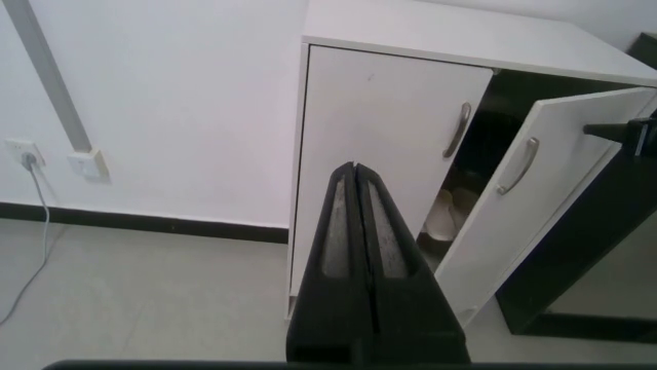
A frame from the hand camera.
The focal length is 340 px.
Prompt: Which is at less depth: the spot at pixel (513, 320) or the spot at pixel (576, 33)?
Response: spot at pixel (576, 33)

Prompt: Depth comparison between the spot at pixel (498, 283) and the spot at pixel (484, 68): which is farther?
Response: spot at pixel (498, 283)

Prompt: In this picture, how far from the camera is the spot at pixel (303, 190) (millimetres)? Just the number.
Response: 556

Prompt: What's the distance between the spot at pixel (106, 27) and the spot at pixel (498, 283) (millimetres)? Just the number.
Response: 972

